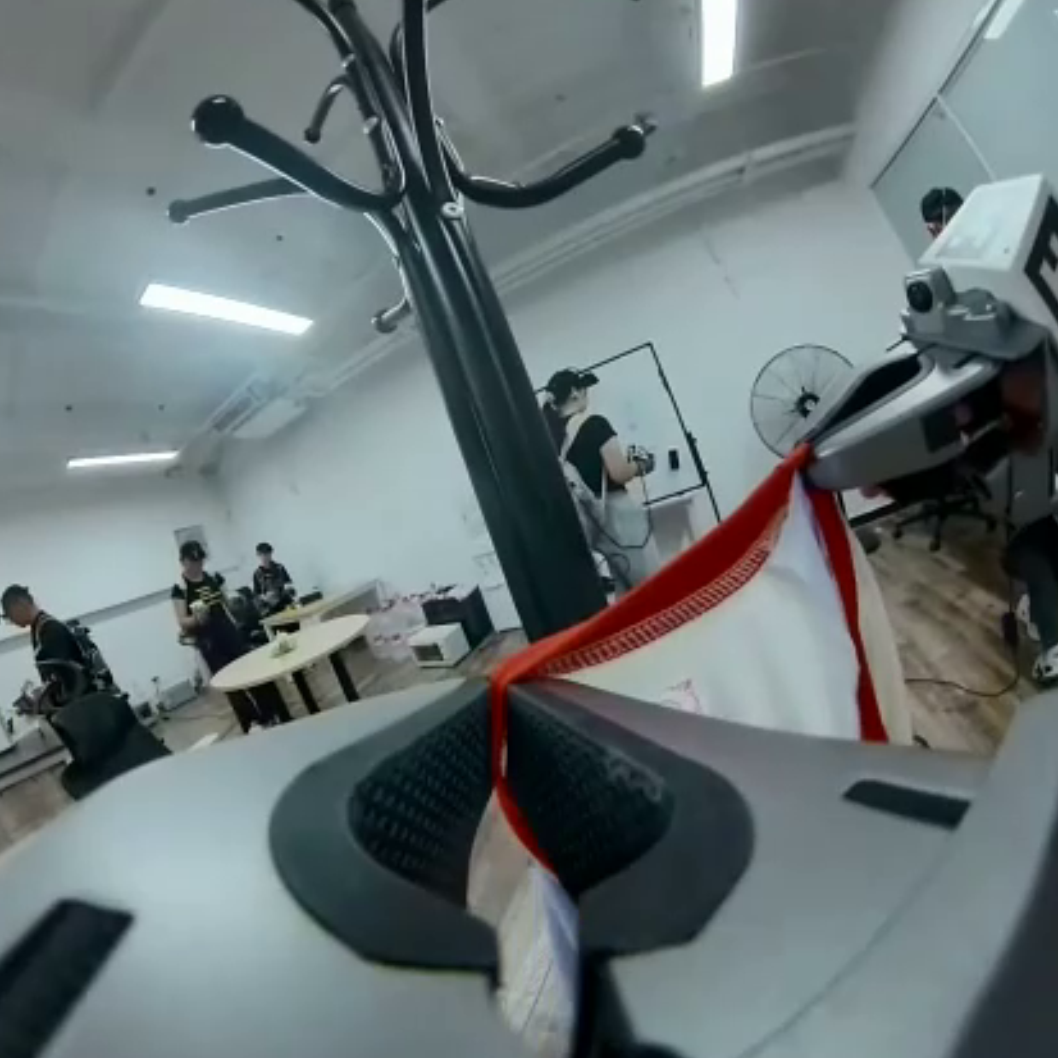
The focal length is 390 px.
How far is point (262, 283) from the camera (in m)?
2.769
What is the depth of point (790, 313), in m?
2.391
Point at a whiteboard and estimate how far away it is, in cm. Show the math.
Position in the image: (631, 398)
Endpoints: (615, 356), (664, 499)
Span in pixels = sqrt((664 - 615)**2 + (499 - 356)**2) = 151 px
Physical span ~ 90.3 cm
Distance from the camera = focal length * physical span / span in pixels = 390 * 90.3 / 151 = 233.2 cm
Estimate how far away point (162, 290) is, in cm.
156.9
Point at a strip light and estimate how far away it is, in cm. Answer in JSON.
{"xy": [157, 295], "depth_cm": 156.8}
